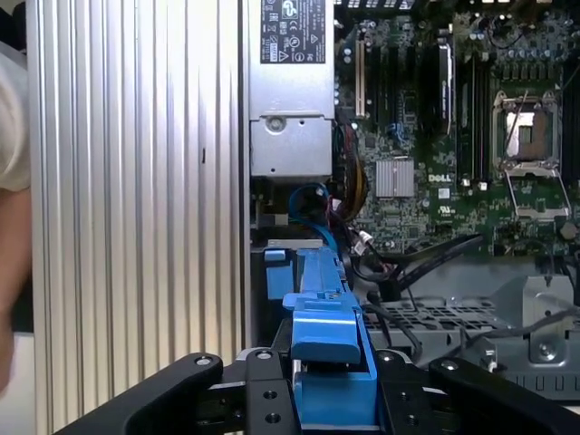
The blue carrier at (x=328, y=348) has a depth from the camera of 4.2 in.
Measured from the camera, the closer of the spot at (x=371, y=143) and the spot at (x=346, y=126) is the spot at (x=346, y=126).
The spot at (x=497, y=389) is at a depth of 3.8 in.
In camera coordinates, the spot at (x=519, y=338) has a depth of 13.4 in.
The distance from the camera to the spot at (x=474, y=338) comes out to 12.4 in.
